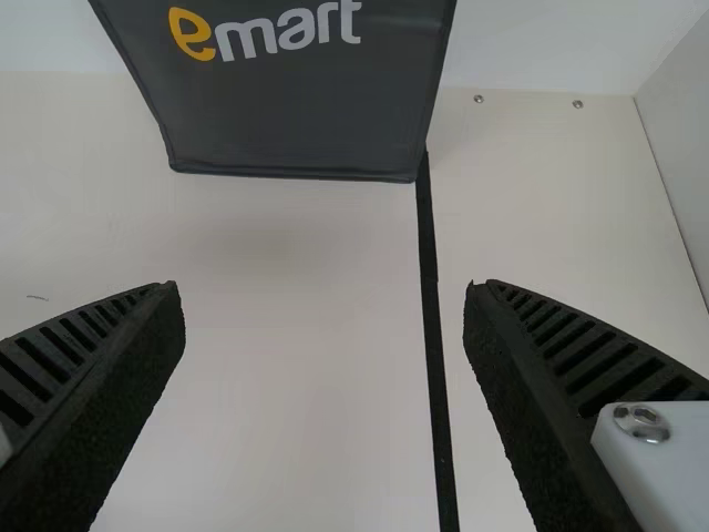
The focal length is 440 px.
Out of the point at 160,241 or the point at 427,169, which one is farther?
the point at 427,169

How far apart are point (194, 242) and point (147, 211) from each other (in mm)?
69

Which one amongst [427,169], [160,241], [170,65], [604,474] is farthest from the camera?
[427,169]

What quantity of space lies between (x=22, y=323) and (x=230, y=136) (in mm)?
279

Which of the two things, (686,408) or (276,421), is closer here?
(686,408)

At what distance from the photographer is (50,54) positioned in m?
0.547

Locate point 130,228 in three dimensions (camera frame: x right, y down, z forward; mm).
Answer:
(-248, -40, 476)

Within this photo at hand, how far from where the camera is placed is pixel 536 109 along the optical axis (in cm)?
59.4

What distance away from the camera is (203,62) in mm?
375

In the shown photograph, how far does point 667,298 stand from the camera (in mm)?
483

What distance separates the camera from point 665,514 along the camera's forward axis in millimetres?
72

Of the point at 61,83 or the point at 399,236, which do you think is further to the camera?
the point at 61,83

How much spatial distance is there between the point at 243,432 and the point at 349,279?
182mm

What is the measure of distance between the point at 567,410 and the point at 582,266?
0.445 metres

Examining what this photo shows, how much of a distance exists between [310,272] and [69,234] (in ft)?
0.879

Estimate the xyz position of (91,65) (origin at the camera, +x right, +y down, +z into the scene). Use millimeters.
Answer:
(-346, -261, 564)

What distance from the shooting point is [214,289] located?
0.451m

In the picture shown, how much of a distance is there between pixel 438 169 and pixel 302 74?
219 mm

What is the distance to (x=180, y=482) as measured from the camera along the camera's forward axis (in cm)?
37.6

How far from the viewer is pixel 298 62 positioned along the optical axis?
14.78 inches

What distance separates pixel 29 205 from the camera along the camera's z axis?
19.09 inches

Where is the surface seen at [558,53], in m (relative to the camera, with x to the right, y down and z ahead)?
(0.261, -0.271, 0.552)

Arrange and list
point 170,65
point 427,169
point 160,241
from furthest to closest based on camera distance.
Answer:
point 427,169, point 160,241, point 170,65
